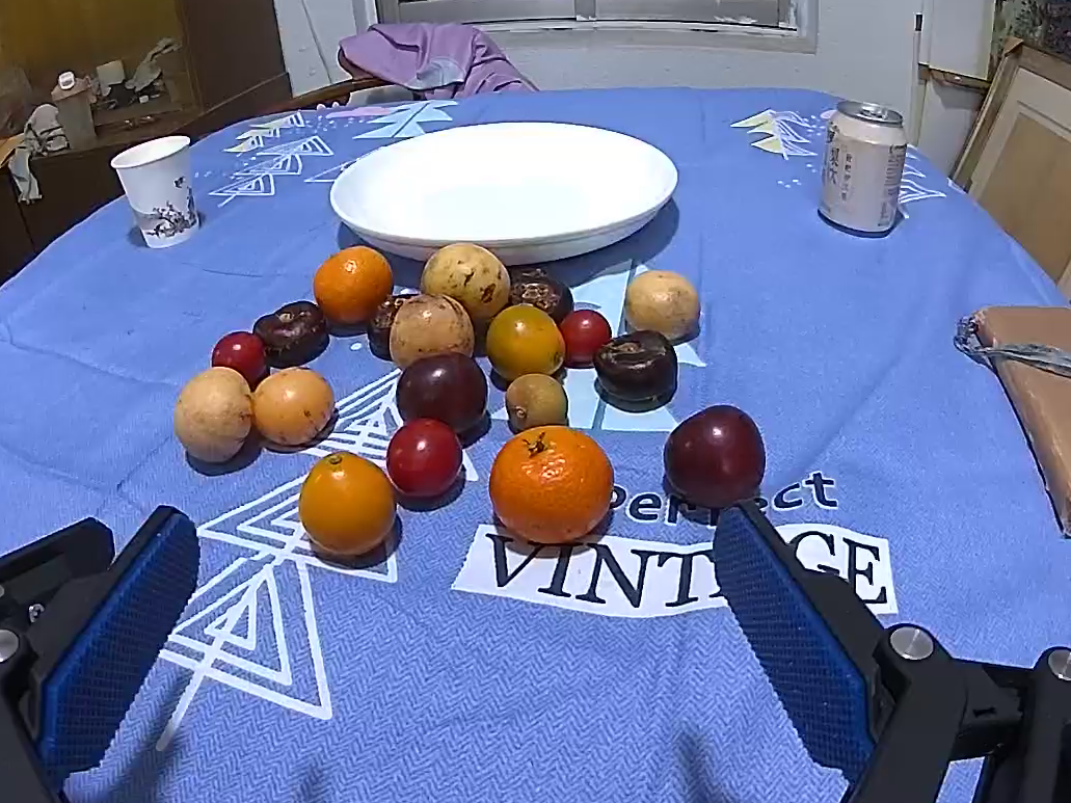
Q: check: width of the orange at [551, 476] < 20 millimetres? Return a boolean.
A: false
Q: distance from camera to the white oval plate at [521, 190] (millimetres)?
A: about 506 millimetres
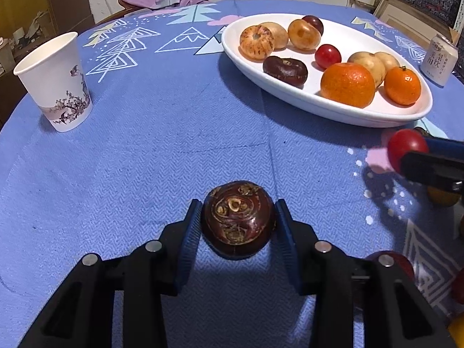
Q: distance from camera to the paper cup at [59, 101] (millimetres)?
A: about 145 millimetres
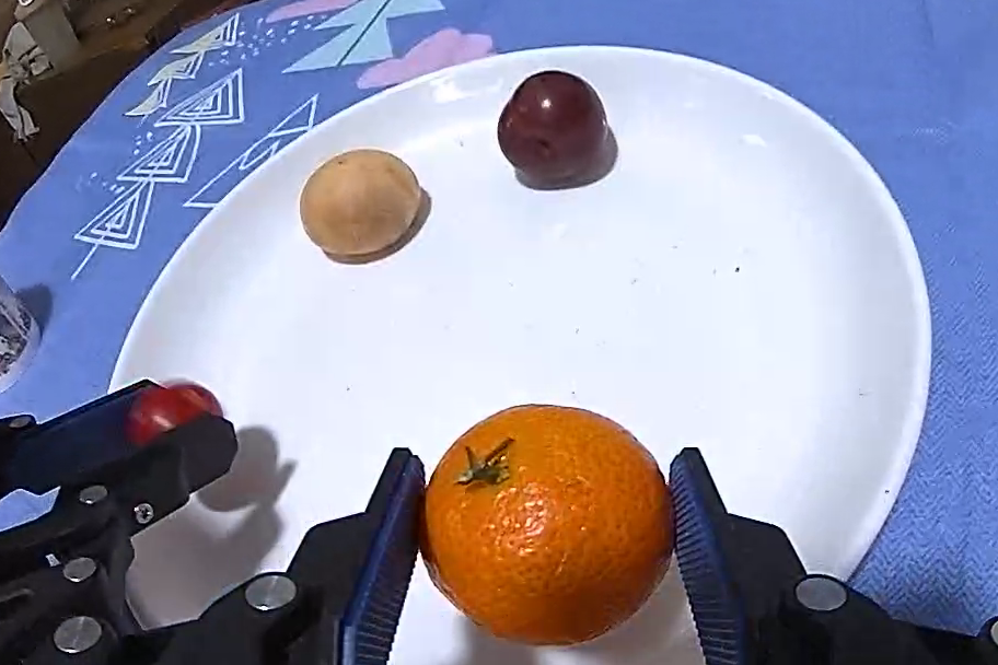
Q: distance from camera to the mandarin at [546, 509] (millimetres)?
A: about 101 millimetres
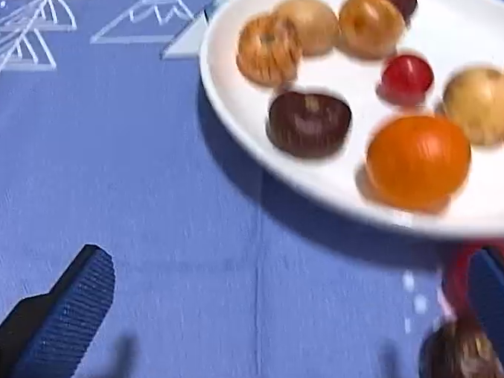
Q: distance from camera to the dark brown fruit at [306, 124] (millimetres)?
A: about 220 millimetres
